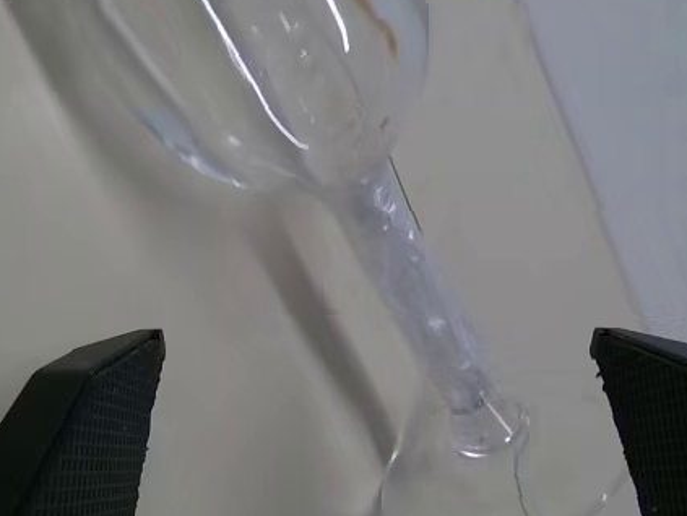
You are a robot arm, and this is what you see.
- the spot at pixel <59, 365> camera depth (centimetres): 7.3
- the spot at pixel <634, 419> camera depth (centimetres): 8.9
- the spot at pixel <359, 432> camera depth (centimetres): 20.0
- the spot at pixel <72, 430> camera depth (centimetres): 6.5
- the spot at pixel <41, 64> camera depth (centimetres): 13.0
